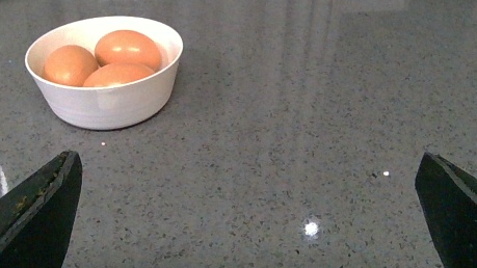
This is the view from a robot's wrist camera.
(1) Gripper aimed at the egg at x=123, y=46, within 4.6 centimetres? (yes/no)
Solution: no
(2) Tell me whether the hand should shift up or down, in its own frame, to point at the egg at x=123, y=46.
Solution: down
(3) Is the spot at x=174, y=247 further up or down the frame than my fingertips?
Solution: down
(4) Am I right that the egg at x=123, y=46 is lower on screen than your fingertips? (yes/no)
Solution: no
